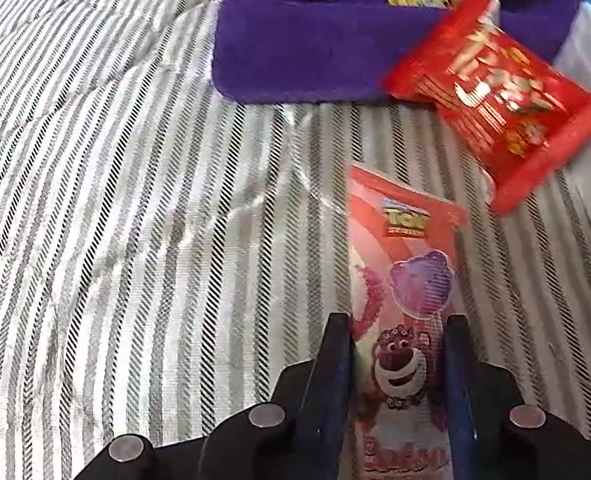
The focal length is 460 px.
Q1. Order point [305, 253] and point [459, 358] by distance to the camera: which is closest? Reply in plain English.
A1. Measured from the camera, the closer of point [305, 253] and point [459, 358] is point [459, 358].

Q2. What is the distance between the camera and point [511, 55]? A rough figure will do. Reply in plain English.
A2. Point [511, 55] has a depth from the camera of 5 inches.

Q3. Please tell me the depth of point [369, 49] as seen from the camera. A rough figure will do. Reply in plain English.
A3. Relative to the camera, point [369, 49] sits at a depth of 6 inches.

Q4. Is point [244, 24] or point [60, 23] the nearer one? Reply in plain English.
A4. Of point [244, 24] and point [60, 23], the one in front from the camera's view is point [244, 24].

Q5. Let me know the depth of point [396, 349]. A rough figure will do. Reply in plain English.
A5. The range from the camera to point [396, 349] is 4 inches.

